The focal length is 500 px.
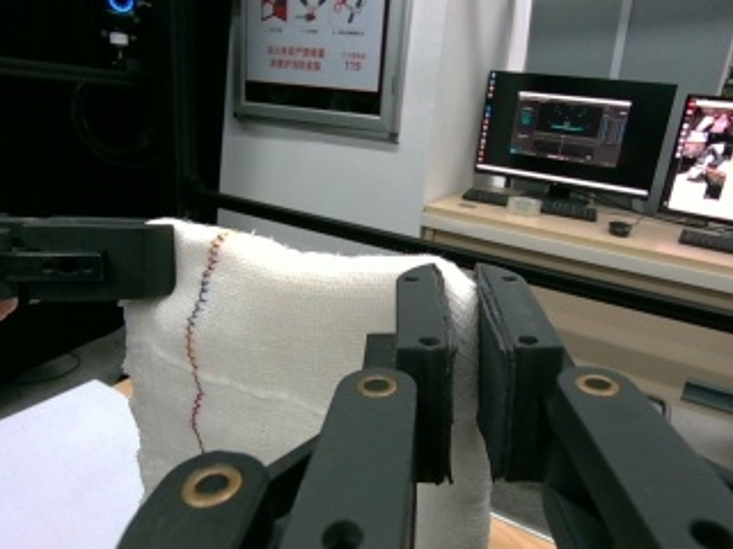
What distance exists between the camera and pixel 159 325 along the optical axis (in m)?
0.171

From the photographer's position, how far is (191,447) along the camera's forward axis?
17.7cm

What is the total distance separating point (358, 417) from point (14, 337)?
1.965 m

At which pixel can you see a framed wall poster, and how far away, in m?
(317, 53), 1.550 m

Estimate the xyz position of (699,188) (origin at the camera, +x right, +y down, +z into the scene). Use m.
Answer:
(1.016, -0.263, 1.425)

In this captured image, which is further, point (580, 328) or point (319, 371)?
point (580, 328)

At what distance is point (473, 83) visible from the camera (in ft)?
5.334

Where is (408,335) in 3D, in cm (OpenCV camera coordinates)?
(0.7, 1.0, 7.9)

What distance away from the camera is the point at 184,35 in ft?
4.776

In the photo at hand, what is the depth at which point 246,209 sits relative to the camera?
1499 millimetres

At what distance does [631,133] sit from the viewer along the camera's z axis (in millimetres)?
1528

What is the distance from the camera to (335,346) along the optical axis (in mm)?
132

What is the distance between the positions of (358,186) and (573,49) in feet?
3.194

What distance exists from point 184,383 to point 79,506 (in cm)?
45.4

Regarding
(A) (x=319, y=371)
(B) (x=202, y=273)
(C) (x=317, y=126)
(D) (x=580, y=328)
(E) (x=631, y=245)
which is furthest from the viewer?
(C) (x=317, y=126)

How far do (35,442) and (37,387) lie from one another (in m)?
1.347

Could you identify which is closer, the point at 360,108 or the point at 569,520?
the point at 569,520

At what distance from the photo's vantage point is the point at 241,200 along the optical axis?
151.1 centimetres
